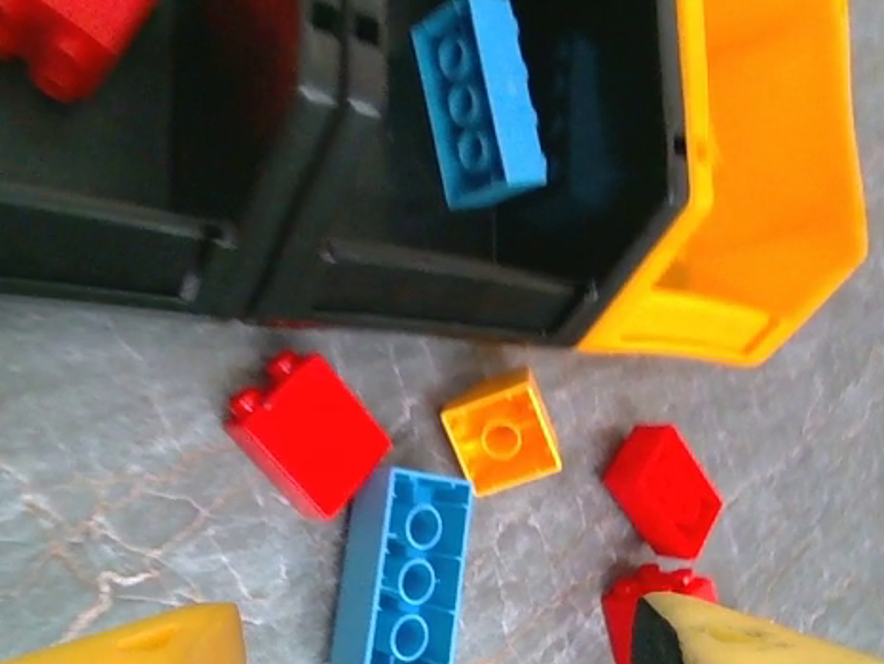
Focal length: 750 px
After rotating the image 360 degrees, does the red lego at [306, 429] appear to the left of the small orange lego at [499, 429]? yes
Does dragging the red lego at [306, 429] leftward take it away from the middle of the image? yes
